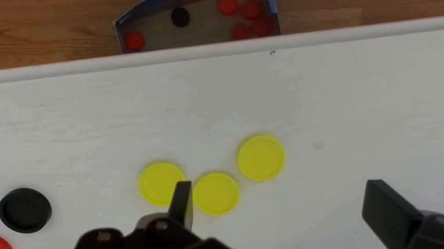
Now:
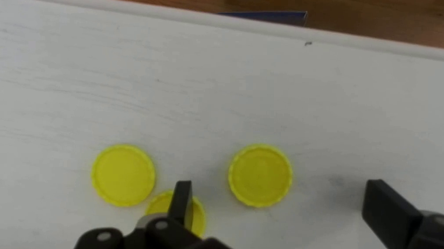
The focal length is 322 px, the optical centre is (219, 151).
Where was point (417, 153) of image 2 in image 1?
[374, 110]
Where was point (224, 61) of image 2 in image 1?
[212, 83]
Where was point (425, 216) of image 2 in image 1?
on the gripper
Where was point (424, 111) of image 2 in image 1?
[372, 78]
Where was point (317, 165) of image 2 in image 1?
[301, 138]
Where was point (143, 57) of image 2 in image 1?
[151, 96]
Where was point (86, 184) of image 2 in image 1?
[136, 196]
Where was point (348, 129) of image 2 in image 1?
[318, 107]
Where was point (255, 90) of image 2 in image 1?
[241, 97]
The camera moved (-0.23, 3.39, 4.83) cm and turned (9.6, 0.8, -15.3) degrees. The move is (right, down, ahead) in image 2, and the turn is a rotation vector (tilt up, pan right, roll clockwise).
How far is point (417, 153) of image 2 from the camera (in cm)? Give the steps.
Same point in image 1: (374, 110)
Lens distortion: small
Without the rotation = (374, 110) rotated by (-9.6, -0.8, 15.3) degrees = (367, 205)
Parallax in y = 205 − 153 = 52 px
Pixels from centre = 205 − 151 = 54 px
Depth = (focal length × move down − pixels from centre × move ahead) ÷ parallax = (322 × 3.39 − 54 × 4.83) ÷ 52 = (1091.58 − 260.82) ÷ 52 = 830.76 ÷ 52 = 16.0 cm
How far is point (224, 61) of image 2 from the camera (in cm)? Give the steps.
Same point in image 1: (212, 83)
Lens distortion: small
Without the rotation = (212, 83) rotated by (-9.6, -0.8, 15.3) degrees = (218, 137)
Parallax in y = 137 − 61 = 76 px
Pixels from centre = 137 − 151 = -14 px
Depth = (focal length × move down − pixels from centre × move ahead) ÷ parallax = (322 × 3.39 − (-14) × 4.83) ÷ 76 = (1091.58 − (-67.62)) ÷ 76 = 1159.2 ÷ 76 = 15.3 cm
